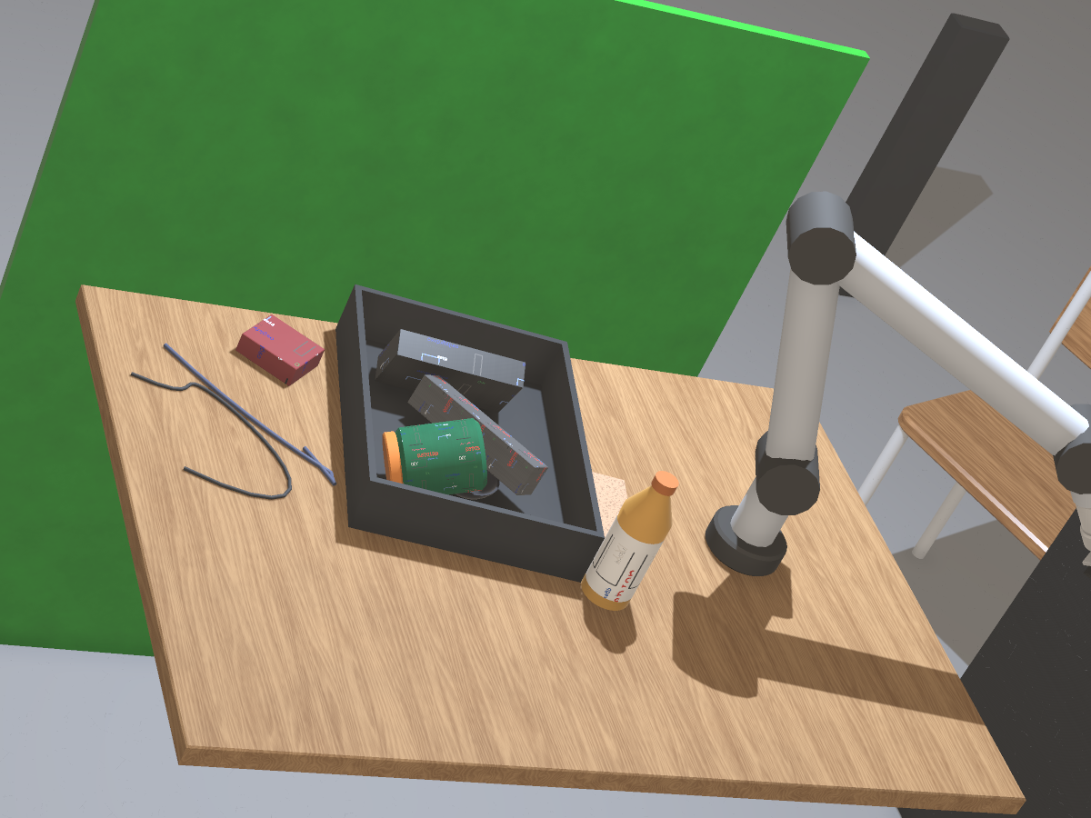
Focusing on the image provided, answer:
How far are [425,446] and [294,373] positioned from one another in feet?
0.78

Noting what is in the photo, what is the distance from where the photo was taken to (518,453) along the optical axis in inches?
117.49

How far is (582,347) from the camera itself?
371.2 cm

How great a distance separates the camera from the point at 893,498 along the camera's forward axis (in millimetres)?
5150

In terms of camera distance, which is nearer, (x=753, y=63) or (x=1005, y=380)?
(x=1005, y=380)

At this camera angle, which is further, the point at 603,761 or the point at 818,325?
the point at 818,325

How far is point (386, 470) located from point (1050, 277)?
3.72 m

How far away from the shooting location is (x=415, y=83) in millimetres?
3304

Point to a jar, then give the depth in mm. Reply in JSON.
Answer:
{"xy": [437, 456], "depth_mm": 2885}

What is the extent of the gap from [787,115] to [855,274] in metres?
0.71

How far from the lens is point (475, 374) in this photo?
3077 mm

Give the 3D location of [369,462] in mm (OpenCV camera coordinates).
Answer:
(-207, 63, 2852)

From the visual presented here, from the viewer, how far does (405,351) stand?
3050 millimetres

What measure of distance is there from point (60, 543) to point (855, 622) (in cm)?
126.6

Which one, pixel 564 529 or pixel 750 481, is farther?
pixel 750 481

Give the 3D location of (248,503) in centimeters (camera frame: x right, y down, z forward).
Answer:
(-34.6, 11.0, 282.7)

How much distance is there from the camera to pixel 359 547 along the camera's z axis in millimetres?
2844

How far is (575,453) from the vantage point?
306.3cm
